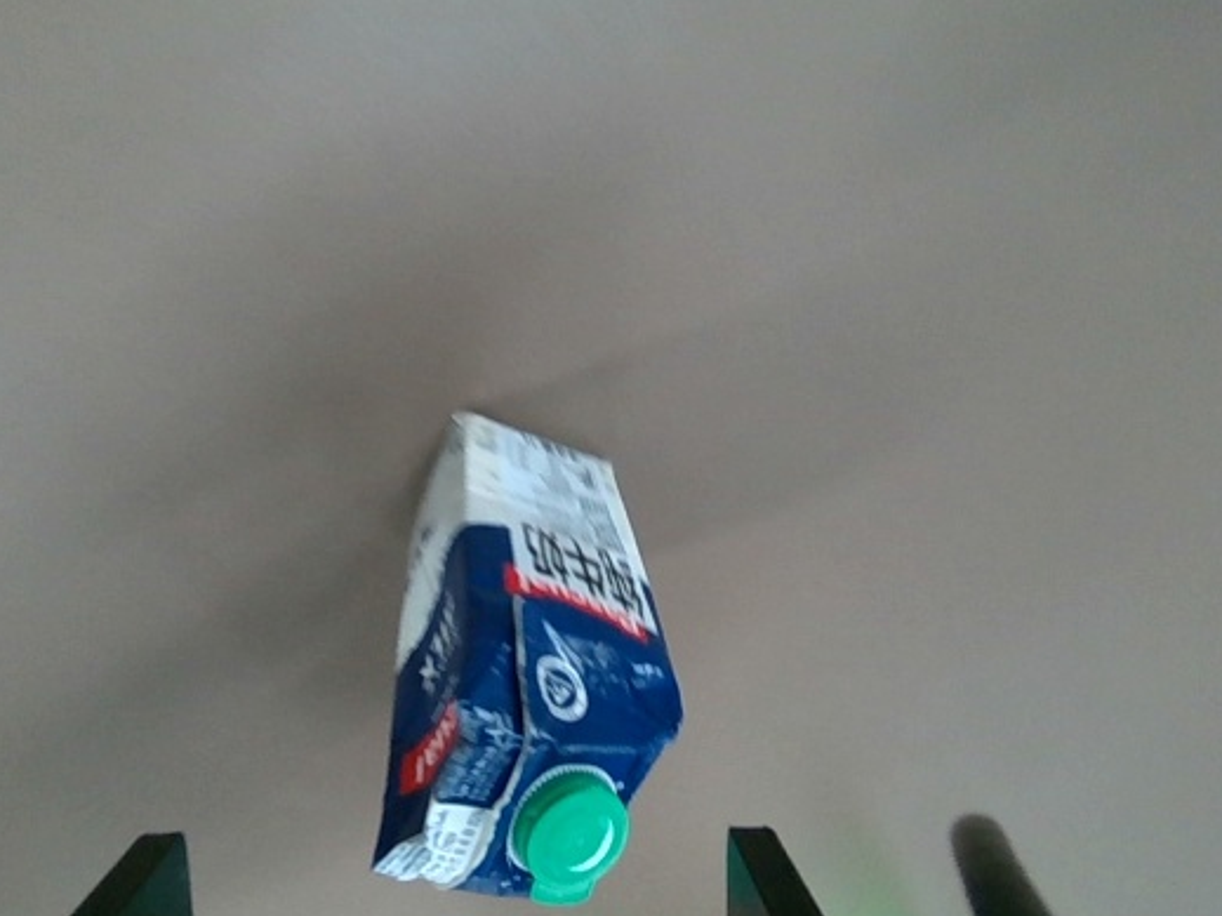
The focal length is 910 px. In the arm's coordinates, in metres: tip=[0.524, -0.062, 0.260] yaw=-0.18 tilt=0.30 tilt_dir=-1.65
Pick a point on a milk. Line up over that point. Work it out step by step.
Milk: pixel (547, 651)
Going straight down, the gripper lands at: (467, 412)
Gap right in the image ~ 0.022 m
Gap up in the image ~ -0.016 m
Image right, in the arm's axes = (cos(yaw), sin(yaw)) = (cos(-0.18), sin(-0.18)) = (0.984, -0.179)
Image up, in the arm's axes = (-sin(yaw), cos(yaw)) = (0.179, 0.984)
Move = gap right * image right + gap up * image up = 0.022 * (0.984, -0.179) + (-0.016) * (0.179, 0.984) = (0.019, -0.020) m
Goal = tip + move = (0.524, -0.062) + (0.019, -0.020) = (0.543, -0.082) m
Distance to move = sqrt(0.019**2 + (-0.020)**2) = 0.028 m
Lined up before moving (within 0.02 m)? 0.028 >= 0.02, so no
